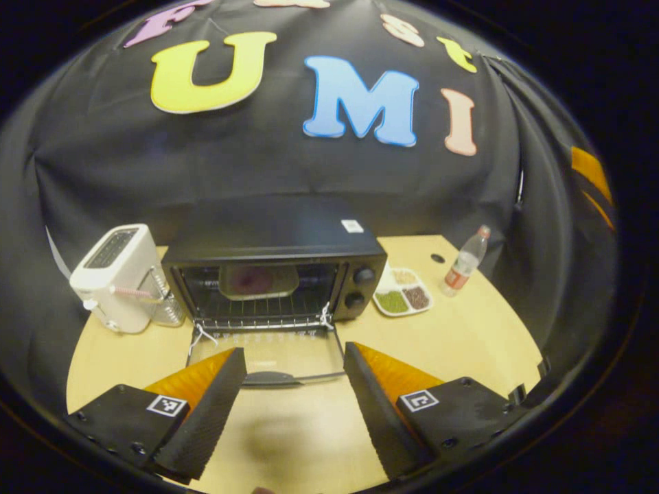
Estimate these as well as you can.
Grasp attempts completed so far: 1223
depth from camera for the pale yellow wooden table at (466, 336)
I need it in m. Roughly is fine.

Approx. 0.40 m.

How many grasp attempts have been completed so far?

1223 grasp attempts

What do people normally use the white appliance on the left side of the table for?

Toasting bread

Compare the depth of the white divided plate at (401, 293) and the point at (449, 215). Which is farther?

The point at (449, 215).

Need depth of the food at (259, 280) from the camera. I need it in m. Roughly is fine.

Approx. 0.41 m.

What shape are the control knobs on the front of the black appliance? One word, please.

Round

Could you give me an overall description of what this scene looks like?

A pair of black and orange gripper fingers reaches toward kitchen items on a pale wooden table, including an appliance with its door open, a white toaster, a divided plate and a plastic bottle. Behind the table hangs a black curtain decorated with colorful cut-out letters.

